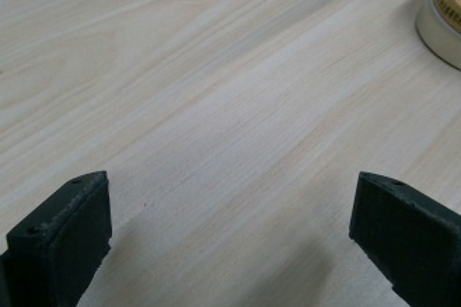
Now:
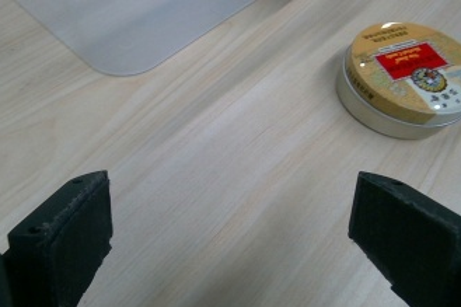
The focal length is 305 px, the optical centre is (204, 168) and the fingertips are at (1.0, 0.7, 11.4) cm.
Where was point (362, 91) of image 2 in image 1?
[455, 21]
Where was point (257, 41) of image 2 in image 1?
out of view
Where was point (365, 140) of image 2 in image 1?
[450, 79]
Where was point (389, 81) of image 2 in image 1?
out of view
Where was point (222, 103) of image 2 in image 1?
[291, 31]
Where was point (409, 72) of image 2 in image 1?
out of view
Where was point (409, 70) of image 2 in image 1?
out of view
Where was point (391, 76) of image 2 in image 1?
out of view
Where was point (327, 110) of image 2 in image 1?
[407, 46]
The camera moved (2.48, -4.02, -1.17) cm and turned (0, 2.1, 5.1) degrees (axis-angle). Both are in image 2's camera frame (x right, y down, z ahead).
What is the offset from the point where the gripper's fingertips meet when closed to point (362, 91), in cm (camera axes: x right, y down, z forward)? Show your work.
Match in image 1: (455, 21)
Lens distortion: small
With the camera's turn undone = (455, 21) rotated by (0, -2.1, -5.1) degrees = (423, 4)
Parallax in y = 4 - 91 = -87 px
Pixels from centre = 4 - 168 = -164 px
Depth = (focal length × move down - pixels from centre × move ahead) / parallax = (305 × (-4.02) - (-164) × (-1.17)) / (-87) = (-1226.1 - 191.88) / (-87) = -1417.98 / (-87) = 16.3 cm
Right of the camera = (x - centre x) × depth / focal length = (362 - 204) × 16.3 / 305 = 8.4 cm
Down from the camera = (y - centre y) × depth / focal length = (91 - 168) × 16.3 / 305 = -4.1 cm
From the fingertips = (right, down, depth) - fingertips = (8.4, -4.1, 16.3) - (1.0, 0.7, 11.4) = (7.4, -4.8, 4.9) cm
Between the fingers? no
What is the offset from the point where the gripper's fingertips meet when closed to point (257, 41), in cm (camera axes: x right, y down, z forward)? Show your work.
Match in image 1: out of view, so can't triangulate
Depth by eye ≈ 20.3 cm
Right of the camera = (x - centre x) × depth / focal length = (257 - 204) × 20.3 / 305 = 3.5 cm
Down from the camera = (y - centre y) × depth / focal length = (41 - 168) × 20.3 / 305 = -8.5 cm
From the fingertips = (right, down, depth) - fingertips = (3.5, -8.5, 20.3) - (1.0, 0.7, 11.4) = (2.5, -9.2, 8.9) cm
Between the fingers? no
